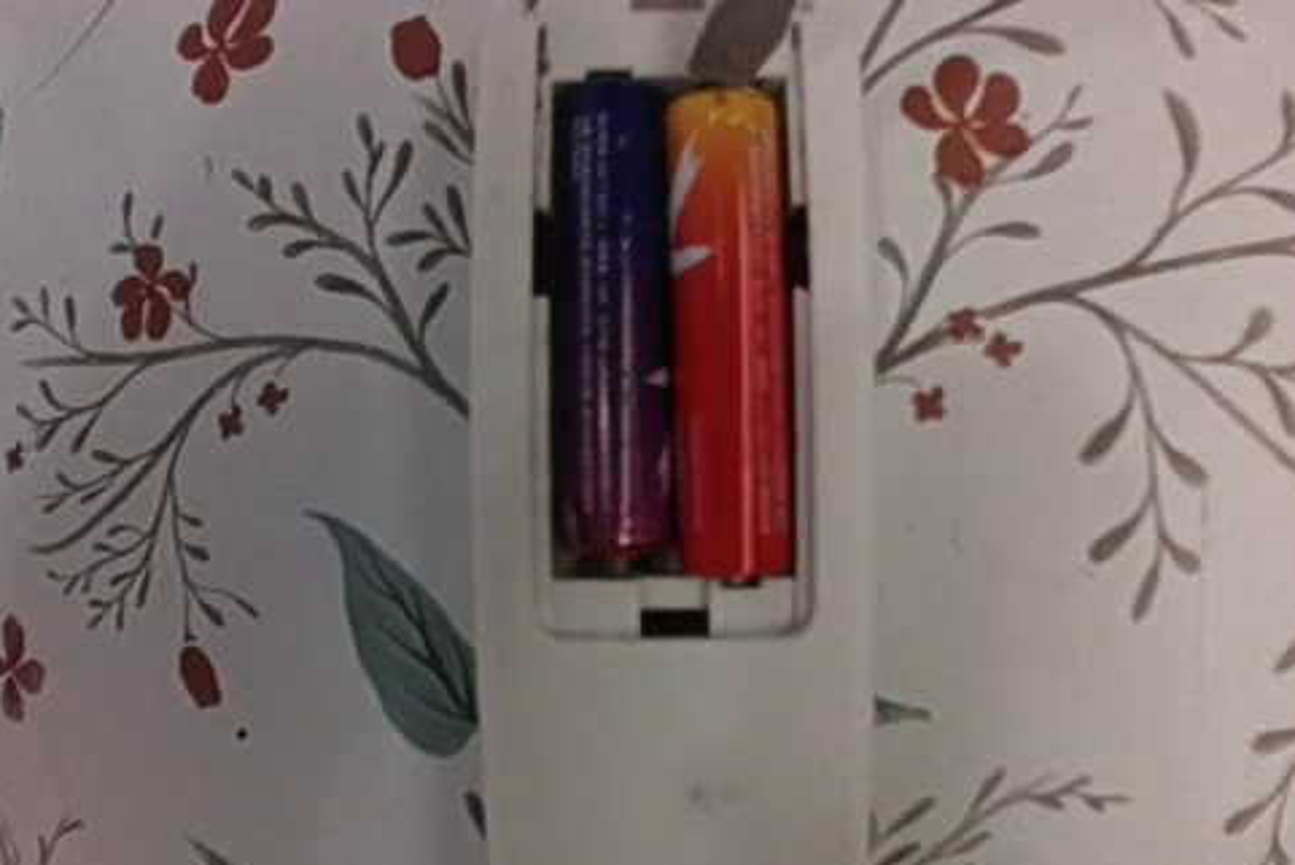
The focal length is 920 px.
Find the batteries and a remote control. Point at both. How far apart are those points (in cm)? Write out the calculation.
Batteries: at (674, 324), depth ≈ 7.8 cm
Remote control: at (671, 809), depth ≈ 7.9 cm
Difference across the image ≈ 4.2 cm
Depth difference = 7.9 - 7.8 = 0.1 cm
Distance = √(difference across the image² + depth difference²) = √(4.2² + 0.1²) = 4.2 cm
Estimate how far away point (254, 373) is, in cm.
10.3
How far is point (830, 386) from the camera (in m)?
0.078
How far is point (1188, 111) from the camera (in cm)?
9.2
